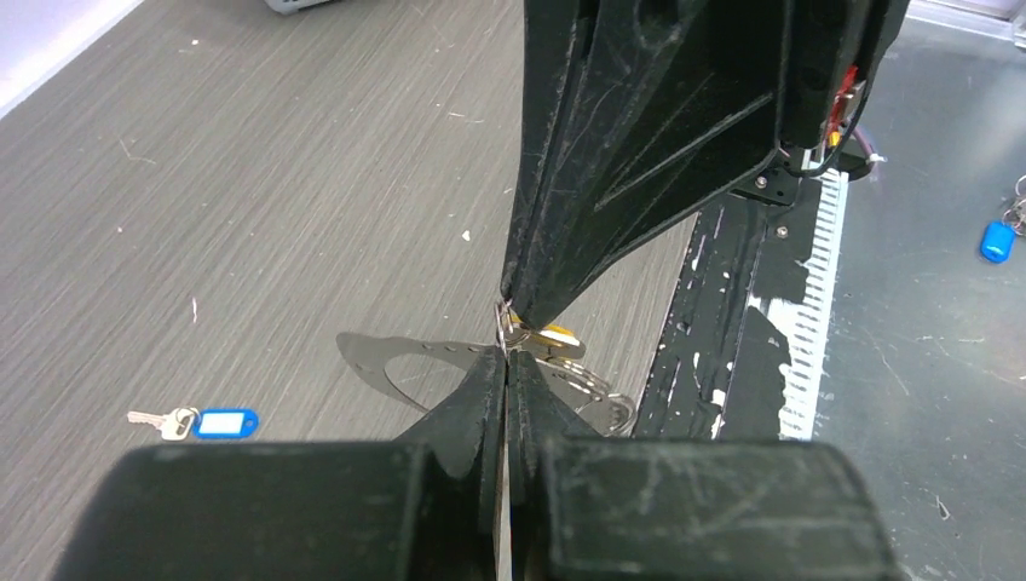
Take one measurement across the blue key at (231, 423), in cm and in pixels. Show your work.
Real span ≈ 4.8 cm
Edge pixels: (194, 423), (258, 423)
Span in pixels = 258 − 194 = 64 px
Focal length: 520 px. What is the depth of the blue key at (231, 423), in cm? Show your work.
Distance from the camera = focal length × real span / span in pixels = 520 × 4.8 / 64 = 39.0 cm
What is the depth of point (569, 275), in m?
0.13
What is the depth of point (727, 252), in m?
0.47
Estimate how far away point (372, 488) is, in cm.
3.3
